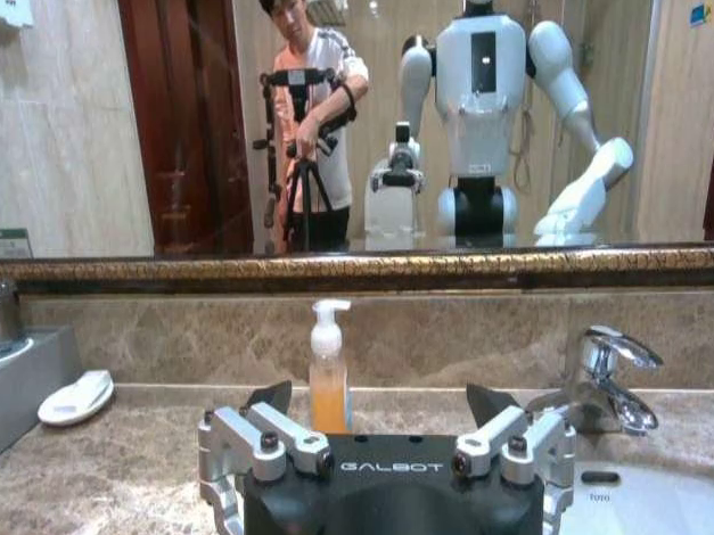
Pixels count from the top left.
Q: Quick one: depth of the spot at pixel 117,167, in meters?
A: ~1.096m
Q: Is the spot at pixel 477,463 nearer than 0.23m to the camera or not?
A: Yes
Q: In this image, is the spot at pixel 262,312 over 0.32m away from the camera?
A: Yes
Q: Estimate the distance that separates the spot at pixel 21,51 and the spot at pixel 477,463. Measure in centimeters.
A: ~114.3cm
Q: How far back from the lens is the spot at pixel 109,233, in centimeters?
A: ~105.9cm
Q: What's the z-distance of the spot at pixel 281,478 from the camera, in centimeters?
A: ~12.1cm
